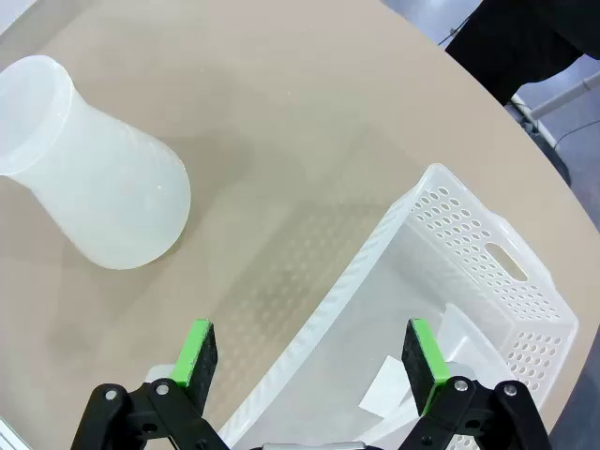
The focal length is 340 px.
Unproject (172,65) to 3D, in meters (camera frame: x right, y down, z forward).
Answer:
(-0.118, -0.148, 0.268)

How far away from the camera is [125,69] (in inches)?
10.21

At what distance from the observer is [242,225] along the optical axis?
262 millimetres

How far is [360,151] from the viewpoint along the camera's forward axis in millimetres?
288

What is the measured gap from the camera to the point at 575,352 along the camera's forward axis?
30.9 centimetres

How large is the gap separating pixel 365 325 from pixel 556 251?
25.7cm

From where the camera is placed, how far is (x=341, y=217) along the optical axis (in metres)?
0.277

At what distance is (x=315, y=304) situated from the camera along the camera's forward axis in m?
0.264

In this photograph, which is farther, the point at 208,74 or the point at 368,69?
the point at 368,69

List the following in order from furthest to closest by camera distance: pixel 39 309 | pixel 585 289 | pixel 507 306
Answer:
pixel 585 289, pixel 507 306, pixel 39 309

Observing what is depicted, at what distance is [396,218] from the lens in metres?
0.216

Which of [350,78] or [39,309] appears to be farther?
[350,78]

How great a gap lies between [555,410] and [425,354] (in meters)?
0.379

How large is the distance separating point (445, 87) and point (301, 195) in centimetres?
20.1

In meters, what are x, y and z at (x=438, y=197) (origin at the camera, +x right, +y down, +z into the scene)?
(0.102, -0.024, 0.241)

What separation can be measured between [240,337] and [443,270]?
0.609 ft

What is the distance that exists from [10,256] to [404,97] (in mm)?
399

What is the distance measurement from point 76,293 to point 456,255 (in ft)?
1.075

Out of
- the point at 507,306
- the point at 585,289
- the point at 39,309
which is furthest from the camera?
the point at 585,289

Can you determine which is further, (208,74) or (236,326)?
(208,74)

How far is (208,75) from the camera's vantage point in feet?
0.894

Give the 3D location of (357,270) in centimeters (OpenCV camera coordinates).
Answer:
(3.6, 2.7, 21.5)

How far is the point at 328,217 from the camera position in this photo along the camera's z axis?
275mm
